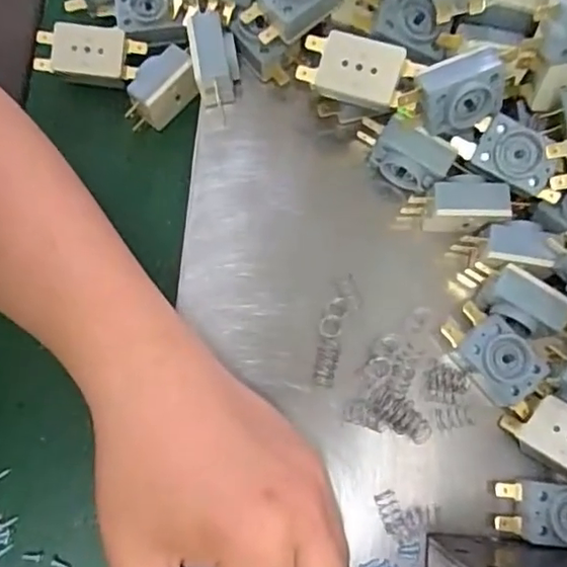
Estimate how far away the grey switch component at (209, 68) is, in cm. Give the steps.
Edge pixels: (204, 11), (225, 125)
True size ≈ 5.9 cm
Size in pixels = √((225 − 204)² + (125 − 11)²) = 116 px
Focal length ≈ 600 px
Depth = focal length × true size ÷ size in pixels = 600 × 5.9 ÷ 116 = 30.5 cm
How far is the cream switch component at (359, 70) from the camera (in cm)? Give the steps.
Edge pixels: (305, 37), (424, 70)
True size ≈ 5.9 cm
Size in pixels = √((424 − 305)² + (70 − 37)²) = 123 px
Depth = focal length × true size ÷ size in pixels = 600 × 5.9 ÷ 123 = 28.8 cm
